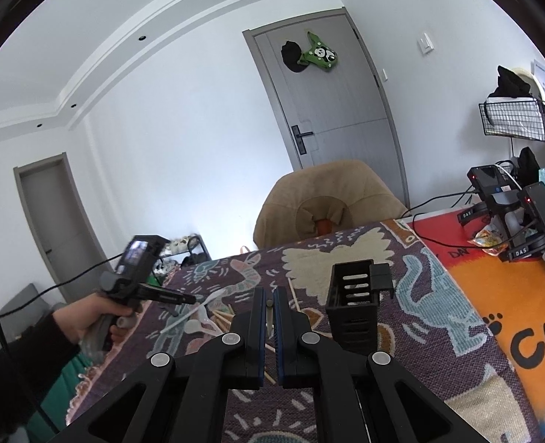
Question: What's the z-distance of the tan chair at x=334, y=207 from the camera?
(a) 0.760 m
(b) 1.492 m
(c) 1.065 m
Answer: (a)

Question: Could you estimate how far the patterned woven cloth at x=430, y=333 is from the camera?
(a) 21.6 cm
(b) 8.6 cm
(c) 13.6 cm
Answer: (a)

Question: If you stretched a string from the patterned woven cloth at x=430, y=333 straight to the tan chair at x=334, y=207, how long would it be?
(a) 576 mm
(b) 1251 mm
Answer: (a)

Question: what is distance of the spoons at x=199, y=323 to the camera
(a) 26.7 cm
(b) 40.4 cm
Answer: (b)

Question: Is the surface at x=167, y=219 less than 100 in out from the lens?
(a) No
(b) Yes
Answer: (b)

